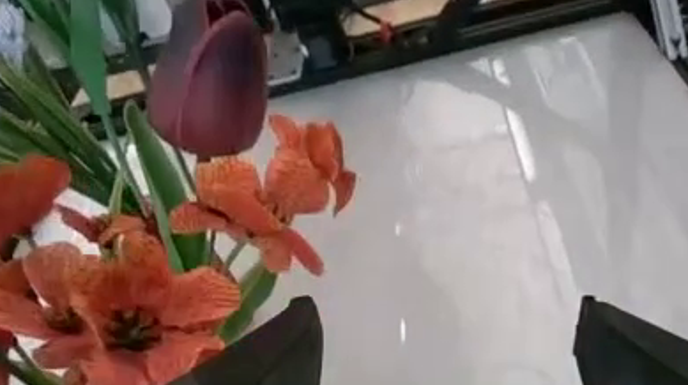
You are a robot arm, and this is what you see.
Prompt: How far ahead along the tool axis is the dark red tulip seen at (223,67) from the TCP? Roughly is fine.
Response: Approx. 0.06 m

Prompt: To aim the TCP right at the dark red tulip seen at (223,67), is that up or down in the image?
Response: Up

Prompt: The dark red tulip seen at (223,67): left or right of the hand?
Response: Left

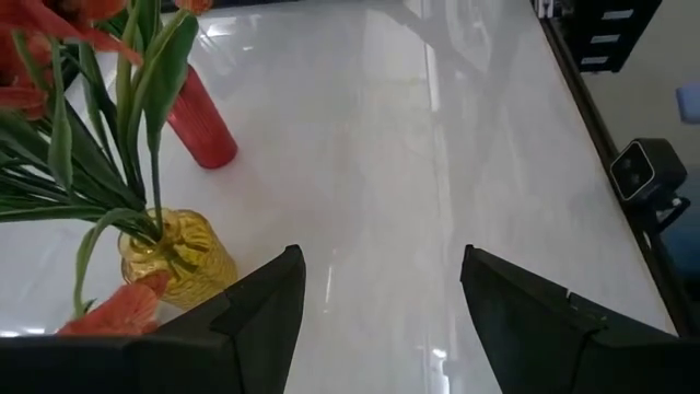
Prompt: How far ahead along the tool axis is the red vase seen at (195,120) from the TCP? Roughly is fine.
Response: Approx. 0.31 m

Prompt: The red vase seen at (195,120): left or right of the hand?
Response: Left

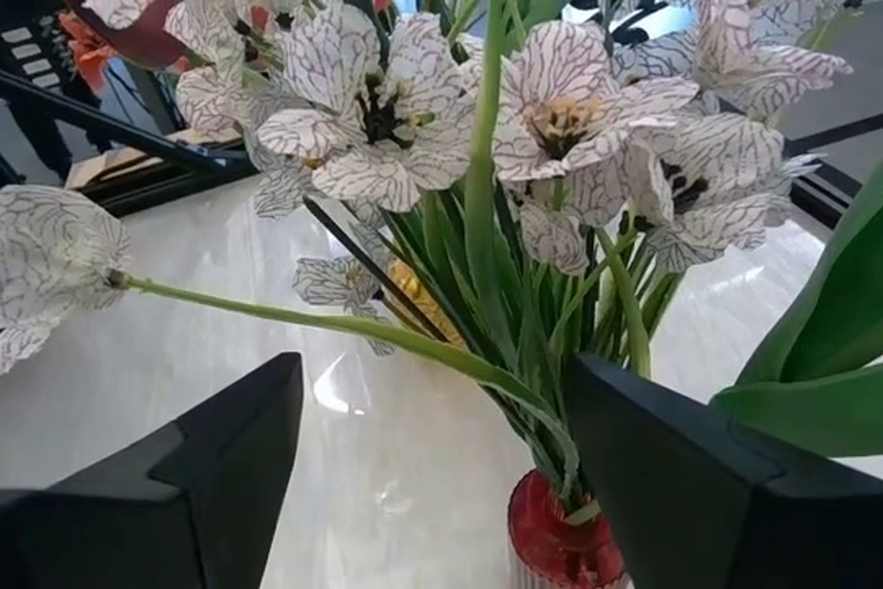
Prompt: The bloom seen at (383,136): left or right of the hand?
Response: Left

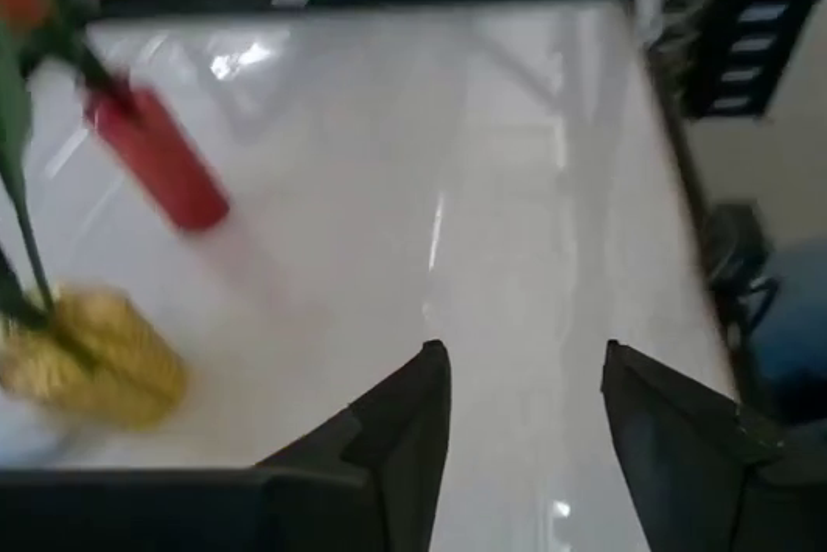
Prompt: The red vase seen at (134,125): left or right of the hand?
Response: Left

